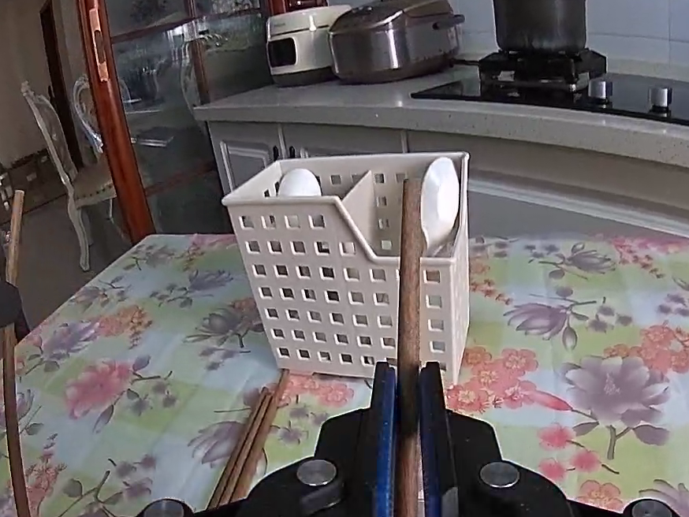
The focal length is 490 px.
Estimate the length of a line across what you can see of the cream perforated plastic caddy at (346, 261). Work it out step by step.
True size: about 16.2 cm
Edge pixels: (346, 156), (348, 377)
Size in pixels = sqrt((348 - 346)^2 + (377 - 156)^2) = 221 px
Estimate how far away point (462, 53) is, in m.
1.327
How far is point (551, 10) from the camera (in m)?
0.793
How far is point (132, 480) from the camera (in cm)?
27.2
